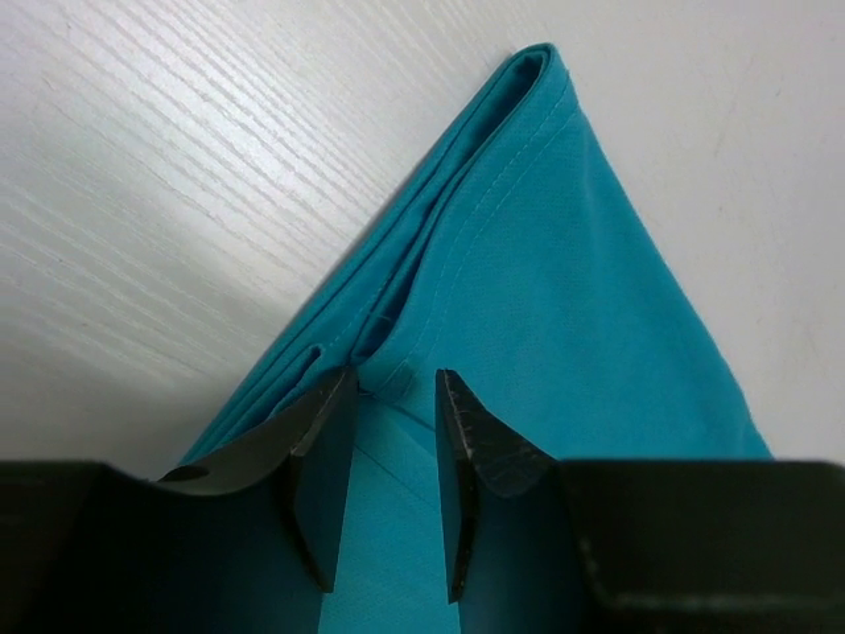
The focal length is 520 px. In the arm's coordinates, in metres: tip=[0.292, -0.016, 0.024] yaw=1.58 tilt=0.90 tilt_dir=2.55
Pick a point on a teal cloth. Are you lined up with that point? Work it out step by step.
Teal cloth: pixel (511, 271)
Where the gripper would land if it went straight down: (376, 372)
Error right in the picture: about 0.053 m
Error up in the picture: about 0.028 m
Picture right, in the arm's axes = (cos(yaw), sin(yaw)) = (cos(1.58), sin(1.58)) = (-0.009, 1.000)
Picture up, in the arm's axes = (-sin(yaw), cos(yaw)) = (-1.000, -0.009)
Move = error right * picture right + error up * picture up = 0.053 * (-0.009, 1.000) + 0.028 * (-1.000, -0.009) = (-0.028, 0.053) m
New position = tip + move = (0.292, -0.016) + (-0.028, 0.053) = (0.264, 0.037) m
Distance to move = sqrt((-0.028)^2 + 0.053^2) = 0.060 m
Lined up (within 0.02 m)? 0.060 >= 0.02, so no
